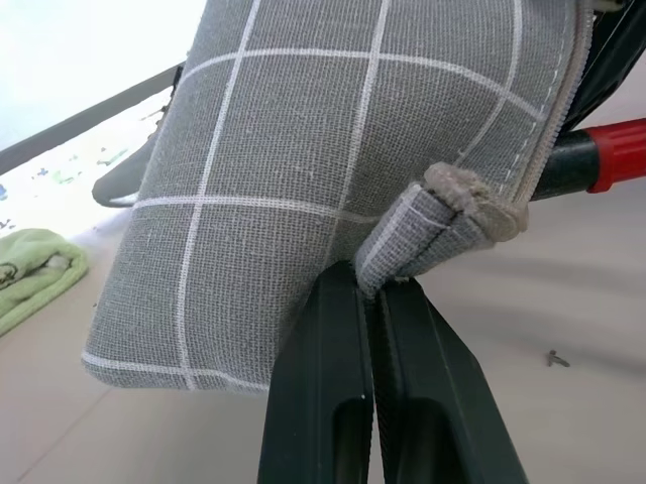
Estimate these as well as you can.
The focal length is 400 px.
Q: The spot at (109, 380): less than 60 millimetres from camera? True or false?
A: false
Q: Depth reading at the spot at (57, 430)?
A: ~192 millimetres
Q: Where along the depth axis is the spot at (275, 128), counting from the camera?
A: ~93 millimetres
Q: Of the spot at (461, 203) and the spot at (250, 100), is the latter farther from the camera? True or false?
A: true
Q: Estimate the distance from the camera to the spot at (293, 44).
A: ~97 millimetres
